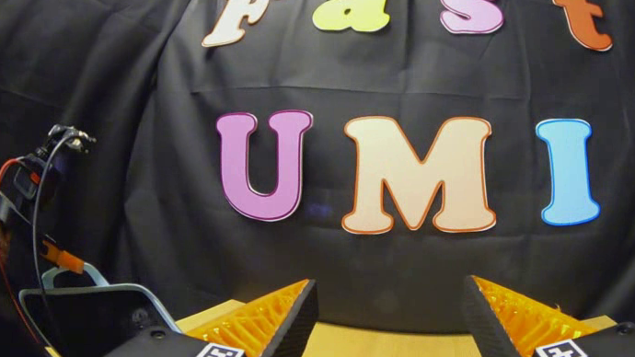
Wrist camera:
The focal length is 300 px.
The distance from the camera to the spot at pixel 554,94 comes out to 23 inches.
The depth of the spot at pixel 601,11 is 19 inches.
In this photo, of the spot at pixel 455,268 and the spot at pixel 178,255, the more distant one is the spot at pixel 178,255.
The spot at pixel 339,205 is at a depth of 29 inches.
